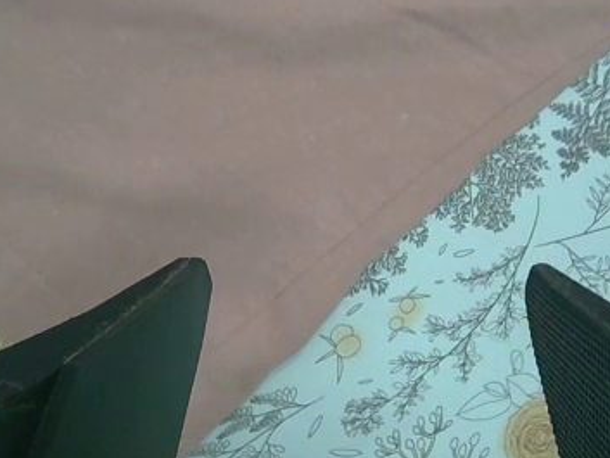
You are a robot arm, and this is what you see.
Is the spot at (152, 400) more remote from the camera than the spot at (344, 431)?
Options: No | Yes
No

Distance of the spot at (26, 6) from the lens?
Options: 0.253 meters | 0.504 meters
0.253 meters

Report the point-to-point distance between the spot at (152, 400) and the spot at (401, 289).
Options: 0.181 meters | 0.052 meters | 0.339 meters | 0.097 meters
0.181 meters

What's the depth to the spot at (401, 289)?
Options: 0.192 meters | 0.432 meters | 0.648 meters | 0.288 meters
0.288 meters

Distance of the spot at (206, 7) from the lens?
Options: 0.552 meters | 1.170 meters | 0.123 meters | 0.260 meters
0.260 meters

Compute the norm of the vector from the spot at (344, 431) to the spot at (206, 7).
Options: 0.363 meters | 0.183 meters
0.183 meters

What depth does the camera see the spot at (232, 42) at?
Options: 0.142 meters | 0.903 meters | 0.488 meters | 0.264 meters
0.264 meters

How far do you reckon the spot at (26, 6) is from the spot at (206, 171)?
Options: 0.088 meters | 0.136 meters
0.088 meters

